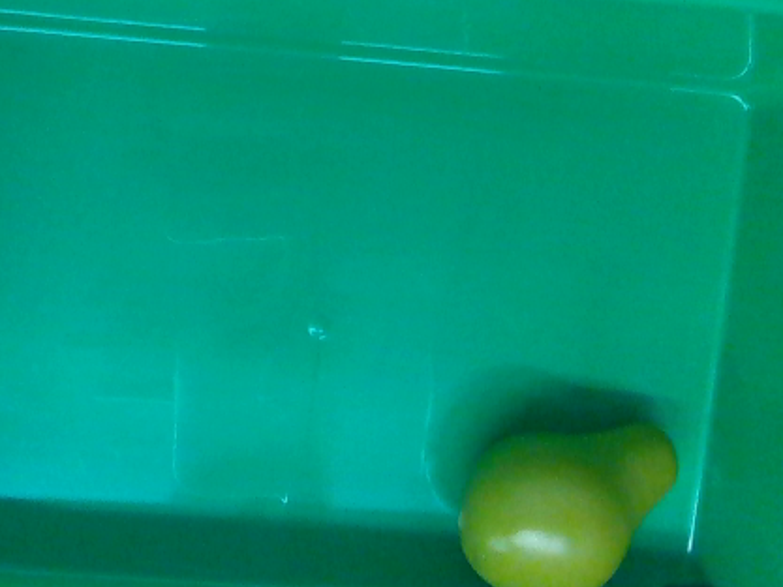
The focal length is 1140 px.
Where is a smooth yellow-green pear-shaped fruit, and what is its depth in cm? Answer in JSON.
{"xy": [556, 507], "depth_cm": 43.3}
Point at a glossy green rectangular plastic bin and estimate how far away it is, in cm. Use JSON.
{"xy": [143, 254], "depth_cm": 47.1}
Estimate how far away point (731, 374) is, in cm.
48.8
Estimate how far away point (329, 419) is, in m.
0.487
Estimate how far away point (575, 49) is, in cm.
43.4
